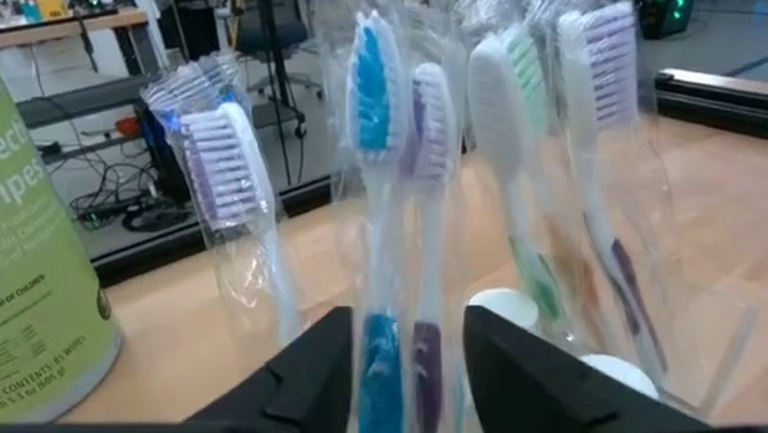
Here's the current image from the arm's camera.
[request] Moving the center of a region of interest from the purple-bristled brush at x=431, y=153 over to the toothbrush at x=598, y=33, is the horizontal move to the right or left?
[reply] right
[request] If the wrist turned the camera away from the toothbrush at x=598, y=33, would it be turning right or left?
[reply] left
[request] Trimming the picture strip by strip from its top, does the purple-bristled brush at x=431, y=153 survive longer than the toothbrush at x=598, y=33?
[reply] yes
